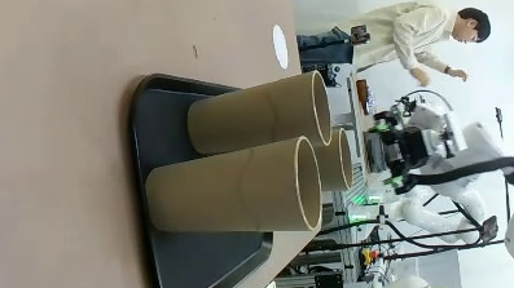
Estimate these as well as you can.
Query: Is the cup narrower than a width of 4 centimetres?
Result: No.
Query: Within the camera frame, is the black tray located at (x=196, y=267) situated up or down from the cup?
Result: Down.
